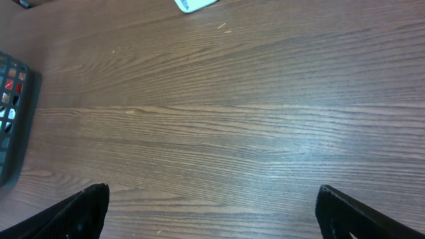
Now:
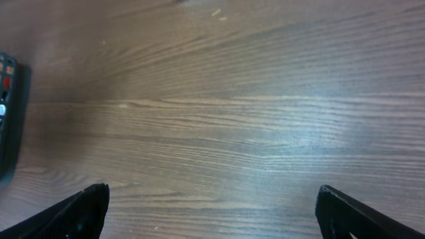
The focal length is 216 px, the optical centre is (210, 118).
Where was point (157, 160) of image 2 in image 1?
[161, 165]
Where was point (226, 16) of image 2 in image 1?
[231, 30]
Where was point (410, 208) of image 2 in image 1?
[407, 214]
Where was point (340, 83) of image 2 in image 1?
[339, 93]
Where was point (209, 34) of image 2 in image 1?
[215, 46]
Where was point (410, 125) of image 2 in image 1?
[405, 134]
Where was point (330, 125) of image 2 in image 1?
[329, 133]
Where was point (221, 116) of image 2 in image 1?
[225, 123]
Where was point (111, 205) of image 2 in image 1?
[114, 208]
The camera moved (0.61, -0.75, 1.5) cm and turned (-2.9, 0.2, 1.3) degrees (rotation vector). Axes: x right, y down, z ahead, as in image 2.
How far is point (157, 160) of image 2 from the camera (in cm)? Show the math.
In image 1: (161, 165)
Lens distortion: small
With the camera's turn undone = (161, 165) rotated by (2.9, -0.2, -1.3) degrees = (162, 155)
Shift in x = 162 - 157 = 5 px, too small to triangulate
Depth by eye ~ 39.2 cm
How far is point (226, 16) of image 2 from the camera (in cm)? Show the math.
In image 1: (231, 30)
Lens distortion: small
With the camera's turn undone = (231, 30) rotated by (2.9, -0.2, -1.3) degrees = (229, 17)
Shift in x = 229 - 226 = 3 px, too small to triangulate
Depth by eye ~ 39.2 cm
